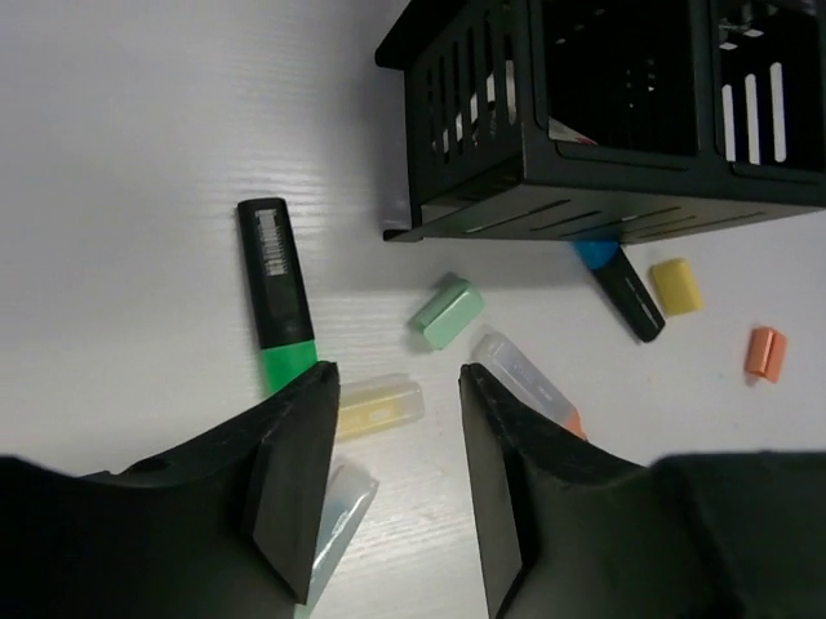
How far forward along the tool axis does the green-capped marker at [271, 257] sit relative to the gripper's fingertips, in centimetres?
9.2 centimetres

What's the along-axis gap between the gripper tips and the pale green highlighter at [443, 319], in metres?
0.092 metres

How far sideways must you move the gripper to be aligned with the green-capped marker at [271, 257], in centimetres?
left 6.3 centimetres

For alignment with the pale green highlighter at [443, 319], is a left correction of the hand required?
nope

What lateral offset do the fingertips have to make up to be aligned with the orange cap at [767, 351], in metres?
right 0.288 metres

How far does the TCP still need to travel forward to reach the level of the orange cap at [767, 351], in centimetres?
14.9 centimetres

